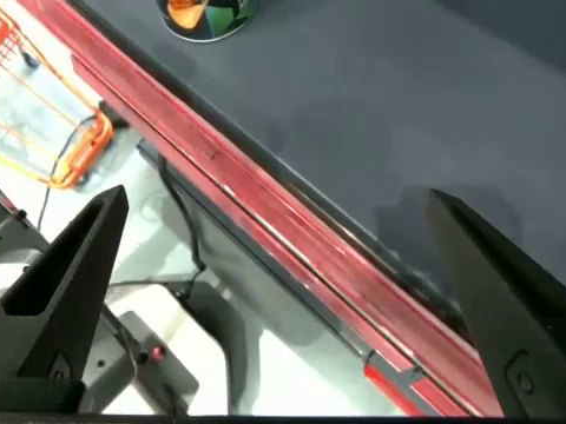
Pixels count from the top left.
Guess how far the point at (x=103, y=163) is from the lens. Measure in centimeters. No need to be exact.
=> 133 centimeters
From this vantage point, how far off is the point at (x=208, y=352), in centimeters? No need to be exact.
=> 107 centimeters
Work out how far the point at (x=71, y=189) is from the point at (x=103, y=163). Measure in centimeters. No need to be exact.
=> 14 centimeters
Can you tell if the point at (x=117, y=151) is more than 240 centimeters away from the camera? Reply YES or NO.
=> NO
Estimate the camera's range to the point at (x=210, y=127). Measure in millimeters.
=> 249 millimeters
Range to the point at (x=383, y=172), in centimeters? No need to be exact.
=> 23 centimeters
